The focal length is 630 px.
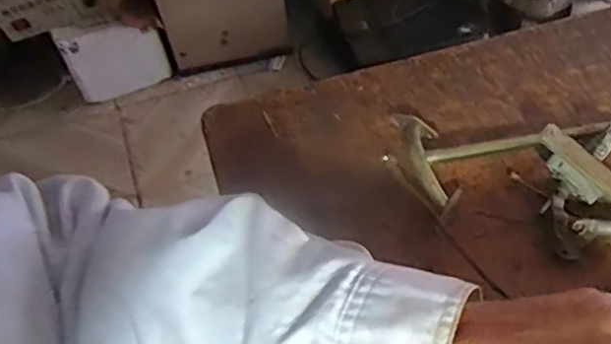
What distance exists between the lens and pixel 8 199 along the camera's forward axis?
13.61 inches

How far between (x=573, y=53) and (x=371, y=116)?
0.572 ft

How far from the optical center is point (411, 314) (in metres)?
0.25

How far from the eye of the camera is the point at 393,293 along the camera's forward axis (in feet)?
0.88

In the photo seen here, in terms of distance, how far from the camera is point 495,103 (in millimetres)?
448

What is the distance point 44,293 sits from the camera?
32.5cm

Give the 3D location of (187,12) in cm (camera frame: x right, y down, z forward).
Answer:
(-24.8, -35.4, 147.0)

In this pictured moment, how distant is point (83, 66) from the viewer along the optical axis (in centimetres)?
155.0

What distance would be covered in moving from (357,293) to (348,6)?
1391mm

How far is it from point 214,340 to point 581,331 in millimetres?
165

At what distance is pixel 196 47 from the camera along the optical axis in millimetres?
1540

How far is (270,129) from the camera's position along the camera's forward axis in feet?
1.50

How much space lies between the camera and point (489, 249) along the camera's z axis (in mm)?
380

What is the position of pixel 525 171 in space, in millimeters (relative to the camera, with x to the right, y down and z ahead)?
(150, 0, 409)

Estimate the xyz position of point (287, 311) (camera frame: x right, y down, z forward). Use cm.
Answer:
(-0.5, 5.8, 27.5)

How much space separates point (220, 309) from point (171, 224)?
0.05 meters

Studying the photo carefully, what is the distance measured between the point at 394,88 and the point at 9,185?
25.0cm
